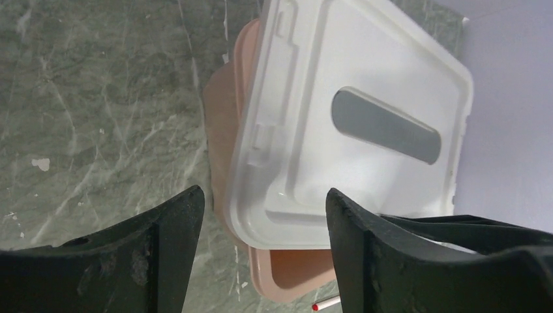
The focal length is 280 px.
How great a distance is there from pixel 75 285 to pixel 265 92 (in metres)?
0.147

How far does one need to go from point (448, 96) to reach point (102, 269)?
0.356 meters

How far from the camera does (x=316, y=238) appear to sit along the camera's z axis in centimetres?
21.4

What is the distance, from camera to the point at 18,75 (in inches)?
8.96

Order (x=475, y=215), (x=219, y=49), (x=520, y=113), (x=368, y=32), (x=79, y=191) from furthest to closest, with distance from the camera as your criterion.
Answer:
(x=475, y=215)
(x=520, y=113)
(x=219, y=49)
(x=79, y=191)
(x=368, y=32)

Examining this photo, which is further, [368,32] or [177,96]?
[177,96]

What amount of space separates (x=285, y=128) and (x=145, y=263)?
5.09 inches

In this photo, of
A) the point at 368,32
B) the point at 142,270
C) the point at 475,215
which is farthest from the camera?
the point at 475,215

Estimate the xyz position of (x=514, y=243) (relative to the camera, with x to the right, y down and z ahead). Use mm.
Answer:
(135, 48, 157)

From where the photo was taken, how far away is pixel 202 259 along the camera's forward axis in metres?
0.331

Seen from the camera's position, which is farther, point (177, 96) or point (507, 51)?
point (507, 51)

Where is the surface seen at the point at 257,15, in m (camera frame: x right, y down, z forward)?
(-0.022, -0.176, 0.347)

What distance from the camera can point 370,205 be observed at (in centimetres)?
25.0

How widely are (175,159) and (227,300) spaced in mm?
192

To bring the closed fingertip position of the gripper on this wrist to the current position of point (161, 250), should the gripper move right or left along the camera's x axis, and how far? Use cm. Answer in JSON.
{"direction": "left", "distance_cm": 3.2}

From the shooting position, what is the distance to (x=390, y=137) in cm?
25.8

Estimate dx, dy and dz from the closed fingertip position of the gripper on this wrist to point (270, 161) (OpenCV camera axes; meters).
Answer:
(0.003, -0.015, 0.037)

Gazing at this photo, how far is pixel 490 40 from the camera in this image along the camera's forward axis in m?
0.654

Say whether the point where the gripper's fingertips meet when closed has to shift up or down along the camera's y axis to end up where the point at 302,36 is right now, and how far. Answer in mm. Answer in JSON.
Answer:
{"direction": "up", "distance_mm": 100}

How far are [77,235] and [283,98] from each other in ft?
0.759

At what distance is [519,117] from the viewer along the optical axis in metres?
0.622

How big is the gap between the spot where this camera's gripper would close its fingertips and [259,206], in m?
0.036

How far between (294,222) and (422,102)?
0.189 meters

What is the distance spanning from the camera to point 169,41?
0.291 metres

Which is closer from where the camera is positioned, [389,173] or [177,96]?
[389,173]

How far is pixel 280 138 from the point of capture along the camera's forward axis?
190 mm

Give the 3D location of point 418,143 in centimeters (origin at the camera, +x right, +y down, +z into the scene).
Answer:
(14.6, -1.5, 28.7)
